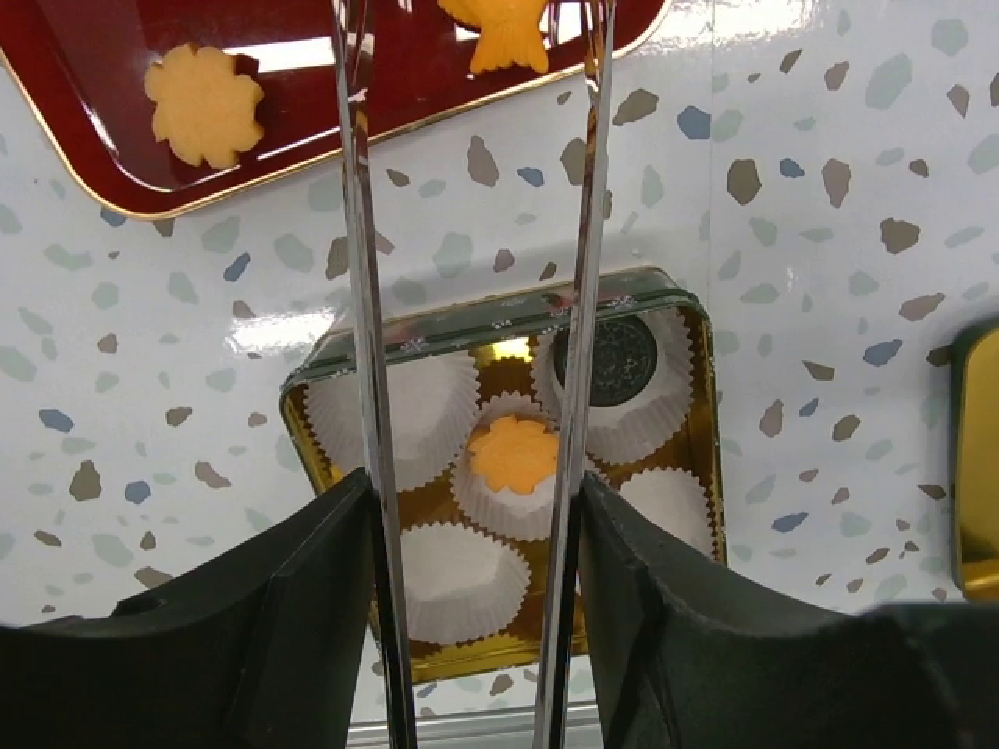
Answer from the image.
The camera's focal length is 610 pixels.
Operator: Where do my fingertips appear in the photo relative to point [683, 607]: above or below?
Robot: above
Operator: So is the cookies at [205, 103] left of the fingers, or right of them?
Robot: left
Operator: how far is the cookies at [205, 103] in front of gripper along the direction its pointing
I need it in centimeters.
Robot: 14.7 cm
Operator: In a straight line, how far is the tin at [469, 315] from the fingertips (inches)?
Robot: 4.7 in
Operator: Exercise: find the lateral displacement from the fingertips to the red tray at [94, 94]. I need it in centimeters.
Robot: 15.3 cm left
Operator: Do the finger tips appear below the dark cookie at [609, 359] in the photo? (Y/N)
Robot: Y
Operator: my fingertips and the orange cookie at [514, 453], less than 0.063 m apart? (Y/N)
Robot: N
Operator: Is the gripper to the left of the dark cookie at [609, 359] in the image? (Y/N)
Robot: Y
